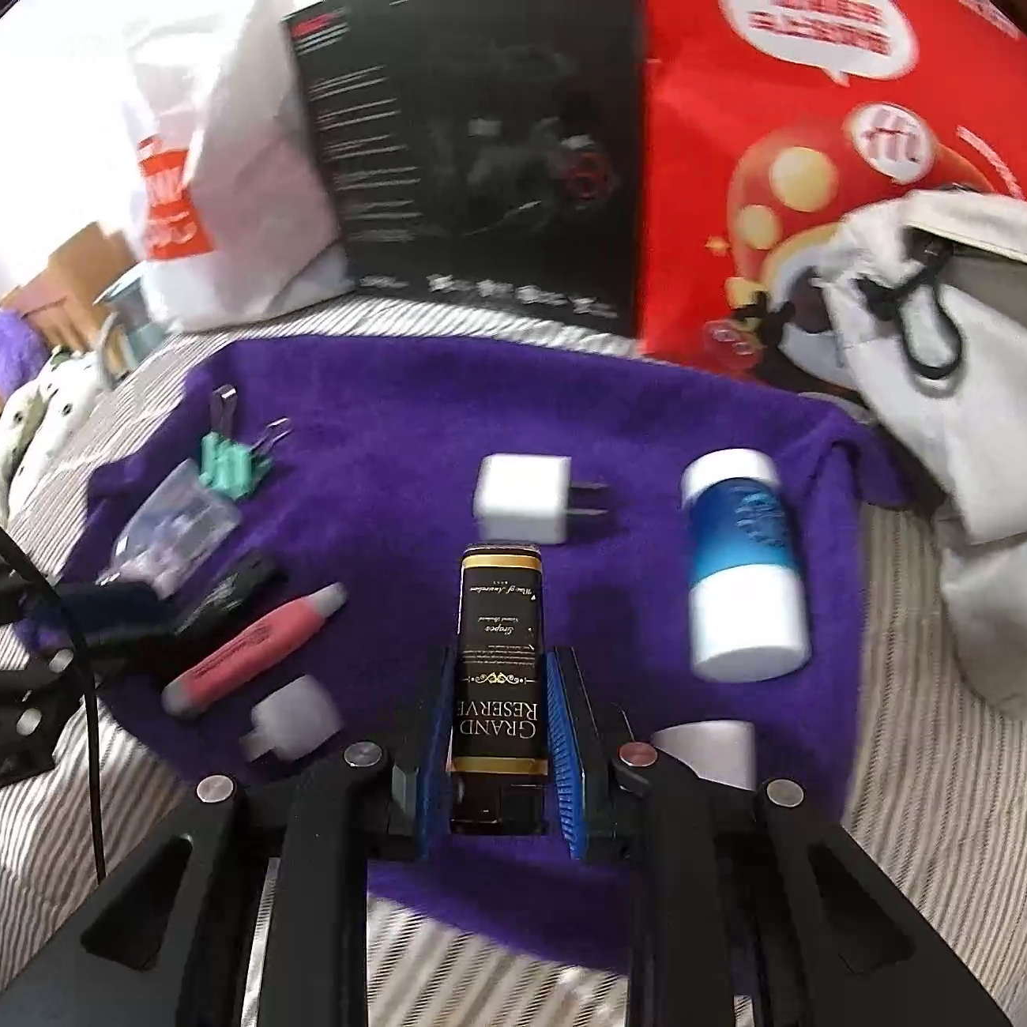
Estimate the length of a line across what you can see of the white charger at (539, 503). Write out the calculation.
Actual span: about 3.2 cm
Edge pixels: (537, 542), (542, 455)
Span in pixels = sqrt((542 - 537)^2 + (542 - 455)^2) = 87 px
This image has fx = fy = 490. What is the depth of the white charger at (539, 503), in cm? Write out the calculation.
Distance = focal length * actual span / span in pixels = 490 * 3.2 / 87 = 18.0 cm
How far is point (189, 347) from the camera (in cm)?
35.0
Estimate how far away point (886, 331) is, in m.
0.111
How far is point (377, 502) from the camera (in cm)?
20.7
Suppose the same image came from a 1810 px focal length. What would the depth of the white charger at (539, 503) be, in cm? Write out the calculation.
Distance = focal length * actual span / span in pixels = 1810 * 3.2 / 87 = 66.6 cm
